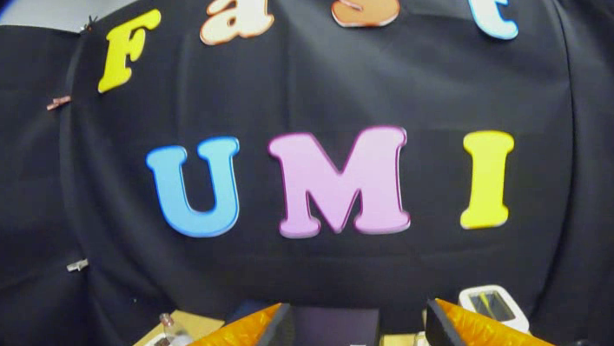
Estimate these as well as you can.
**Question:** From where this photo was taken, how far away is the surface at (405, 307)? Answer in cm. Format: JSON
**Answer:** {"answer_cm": 72.2}

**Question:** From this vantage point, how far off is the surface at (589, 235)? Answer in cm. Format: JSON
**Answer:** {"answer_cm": 51.7}

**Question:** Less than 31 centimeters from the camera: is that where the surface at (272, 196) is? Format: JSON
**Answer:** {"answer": false}

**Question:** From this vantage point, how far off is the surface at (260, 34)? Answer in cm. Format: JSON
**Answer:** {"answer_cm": 71.1}

